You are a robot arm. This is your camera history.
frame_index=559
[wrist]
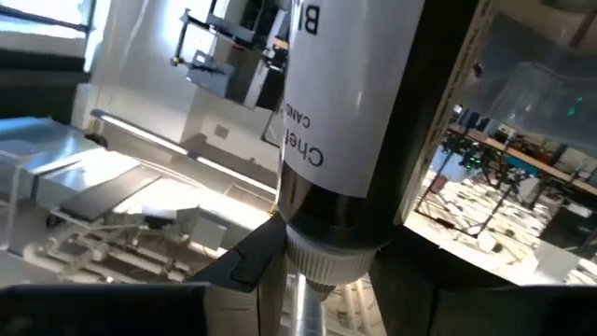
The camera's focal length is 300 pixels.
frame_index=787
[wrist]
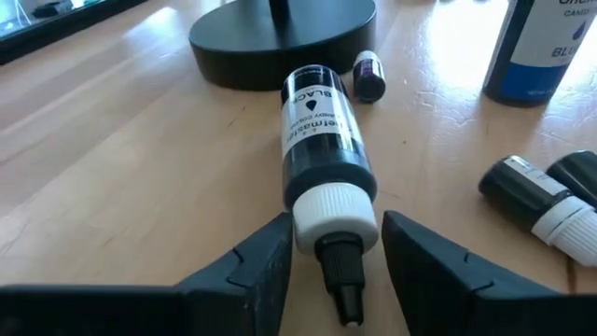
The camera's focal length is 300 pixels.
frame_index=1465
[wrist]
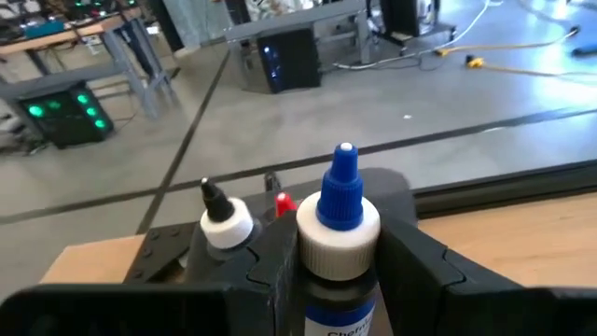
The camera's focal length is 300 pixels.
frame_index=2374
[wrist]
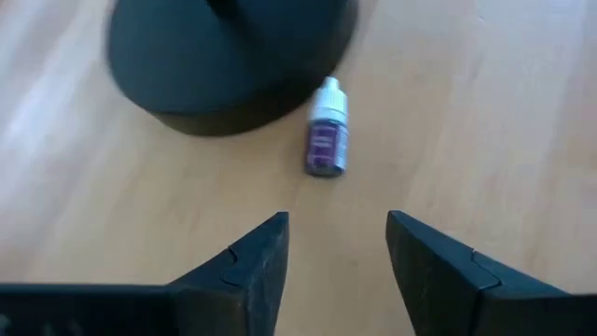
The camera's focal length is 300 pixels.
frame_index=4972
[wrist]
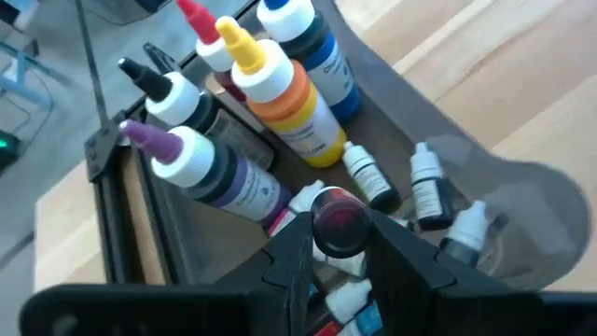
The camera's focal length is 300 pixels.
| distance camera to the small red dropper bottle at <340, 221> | 0.09 meters |
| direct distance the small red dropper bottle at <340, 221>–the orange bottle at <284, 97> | 0.08 meters |
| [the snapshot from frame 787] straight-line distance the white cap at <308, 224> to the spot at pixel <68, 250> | 0.11 meters |
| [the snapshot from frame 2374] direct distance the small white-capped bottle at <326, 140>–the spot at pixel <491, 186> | 0.07 meters |
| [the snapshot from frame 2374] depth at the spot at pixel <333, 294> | 0.13 meters |
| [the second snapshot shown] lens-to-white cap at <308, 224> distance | 0.09 meters |
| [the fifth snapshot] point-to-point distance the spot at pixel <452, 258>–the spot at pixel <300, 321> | 0.04 meters |
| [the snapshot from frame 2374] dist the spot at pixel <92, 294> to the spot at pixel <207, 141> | 0.14 meters |
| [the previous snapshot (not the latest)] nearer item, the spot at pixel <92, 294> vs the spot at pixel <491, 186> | the spot at pixel <92, 294> |
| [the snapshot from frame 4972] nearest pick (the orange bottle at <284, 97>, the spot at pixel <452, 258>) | the spot at pixel <452, 258> |
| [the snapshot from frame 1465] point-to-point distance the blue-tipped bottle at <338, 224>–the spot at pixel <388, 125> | 1.99 meters |
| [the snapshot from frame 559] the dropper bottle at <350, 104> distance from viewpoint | 0.06 meters |
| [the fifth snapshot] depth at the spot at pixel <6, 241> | 1.99 meters |
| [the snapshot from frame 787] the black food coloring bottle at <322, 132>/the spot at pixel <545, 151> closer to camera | the black food coloring bottle at <322, 132> |
